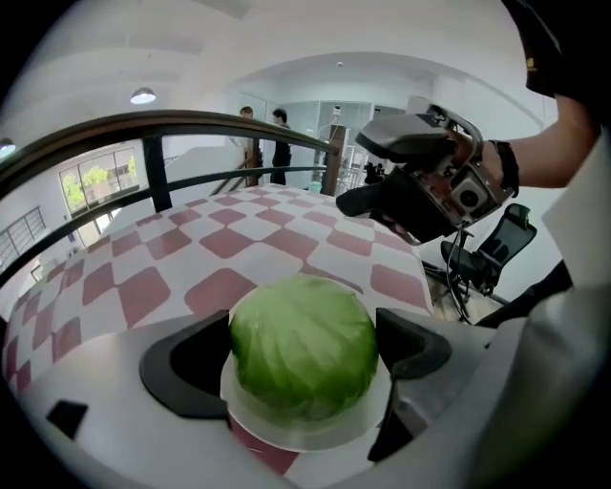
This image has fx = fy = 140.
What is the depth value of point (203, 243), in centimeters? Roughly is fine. 20 cm
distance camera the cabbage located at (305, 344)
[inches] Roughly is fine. 3 in
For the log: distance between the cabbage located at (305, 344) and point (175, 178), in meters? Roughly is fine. 2.08 m
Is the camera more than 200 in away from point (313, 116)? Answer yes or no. No
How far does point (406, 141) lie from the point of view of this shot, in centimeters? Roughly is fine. 6 cm
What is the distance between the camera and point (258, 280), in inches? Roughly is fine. 6 in
